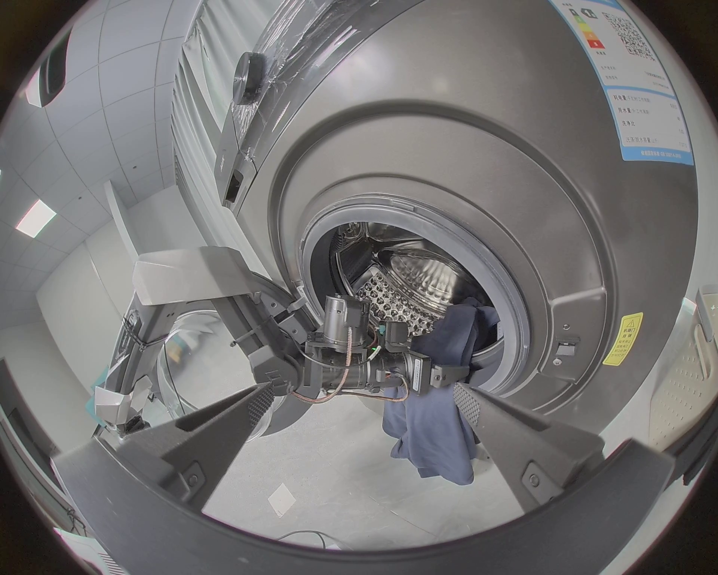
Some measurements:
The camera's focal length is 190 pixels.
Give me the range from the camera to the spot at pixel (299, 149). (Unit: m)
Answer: ~0.157 m
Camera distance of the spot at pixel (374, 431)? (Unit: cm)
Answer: ~54.4 cm
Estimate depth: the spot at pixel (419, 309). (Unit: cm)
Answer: ~55.5 cm
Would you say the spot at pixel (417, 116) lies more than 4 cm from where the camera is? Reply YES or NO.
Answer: YES
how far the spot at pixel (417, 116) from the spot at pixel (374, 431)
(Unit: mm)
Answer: ~735 mm
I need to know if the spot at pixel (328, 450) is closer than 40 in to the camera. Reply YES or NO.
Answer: YES
